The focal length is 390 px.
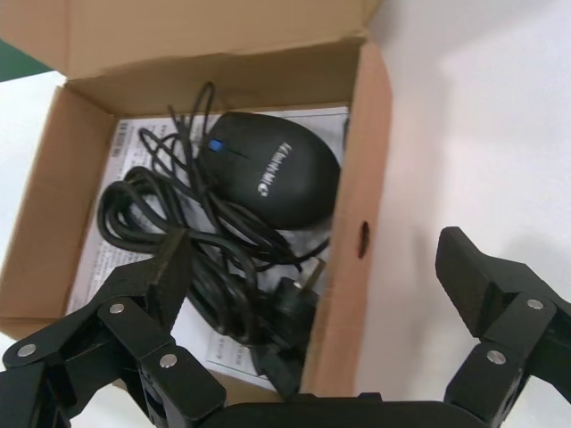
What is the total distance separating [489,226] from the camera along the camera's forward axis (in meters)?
0.185

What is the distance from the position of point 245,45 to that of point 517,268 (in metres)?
0.173

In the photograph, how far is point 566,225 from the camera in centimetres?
17.1

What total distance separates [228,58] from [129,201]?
12.9 centimetres

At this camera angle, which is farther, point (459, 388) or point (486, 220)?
point (486, 220)

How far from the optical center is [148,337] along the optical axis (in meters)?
0.088

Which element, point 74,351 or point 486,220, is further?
point 486,220

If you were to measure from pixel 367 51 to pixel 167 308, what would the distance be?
143 millimetres

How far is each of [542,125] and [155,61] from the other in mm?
219

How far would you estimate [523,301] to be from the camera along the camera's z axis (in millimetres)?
98

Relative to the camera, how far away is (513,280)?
4.31 inches

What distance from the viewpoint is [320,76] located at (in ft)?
0.708

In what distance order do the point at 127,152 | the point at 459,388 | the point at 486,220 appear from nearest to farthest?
the point at 459,388 < the point at 486,220 < the point at 127,152

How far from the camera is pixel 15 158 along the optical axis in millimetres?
390

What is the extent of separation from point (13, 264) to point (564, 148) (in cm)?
33.1

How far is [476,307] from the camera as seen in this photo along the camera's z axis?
0.383ft

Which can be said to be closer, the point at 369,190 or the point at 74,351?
the point at 74,351

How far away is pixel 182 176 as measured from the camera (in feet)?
0.878

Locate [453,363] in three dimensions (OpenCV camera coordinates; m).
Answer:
(0.080, 0.071, 0.182)

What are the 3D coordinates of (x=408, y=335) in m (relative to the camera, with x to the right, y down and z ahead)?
(0.062, 0.061, 0.193)

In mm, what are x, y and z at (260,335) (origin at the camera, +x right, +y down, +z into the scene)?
(-12, 59, 187)

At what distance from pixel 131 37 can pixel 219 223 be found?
0.459 ft

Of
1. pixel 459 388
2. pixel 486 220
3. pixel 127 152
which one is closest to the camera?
pixel 459 388
